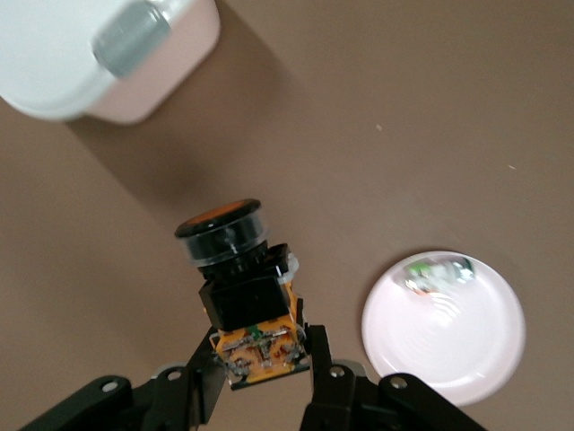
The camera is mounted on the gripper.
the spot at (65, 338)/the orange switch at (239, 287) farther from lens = the spot at (65, 338)
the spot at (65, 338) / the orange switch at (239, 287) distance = 453 mm
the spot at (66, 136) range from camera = 456 mm
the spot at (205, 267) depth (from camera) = 131 mm
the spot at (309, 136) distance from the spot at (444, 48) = 194 mm
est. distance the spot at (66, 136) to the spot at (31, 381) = 331 mm
